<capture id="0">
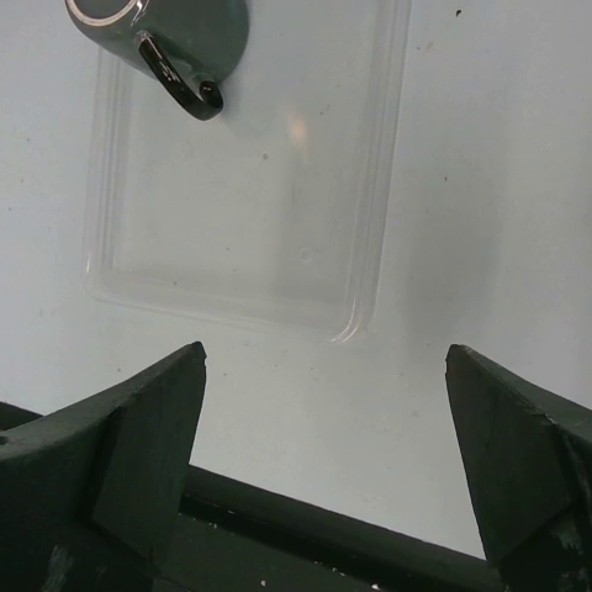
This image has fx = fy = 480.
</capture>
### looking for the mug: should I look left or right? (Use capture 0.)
left

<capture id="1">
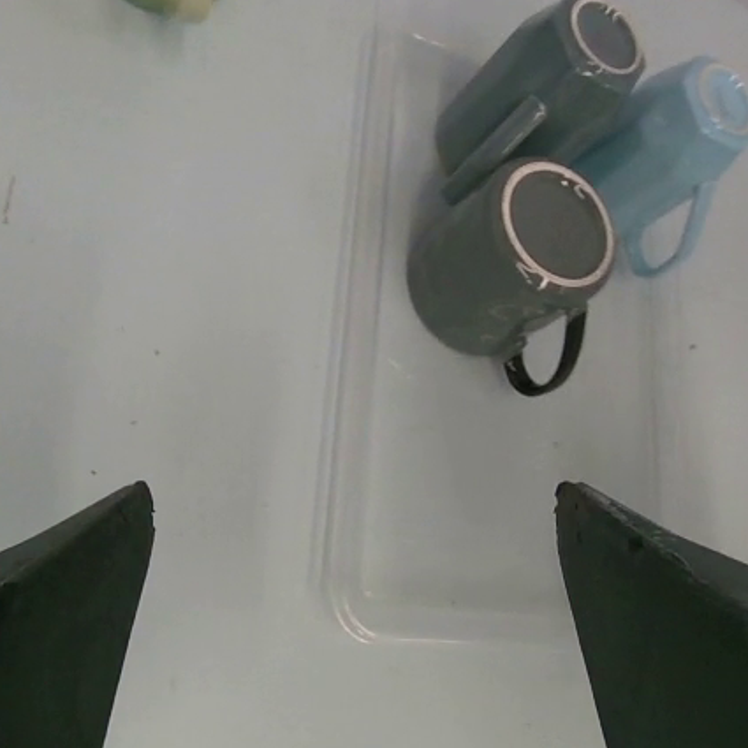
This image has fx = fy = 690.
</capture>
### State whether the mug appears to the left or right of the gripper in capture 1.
right

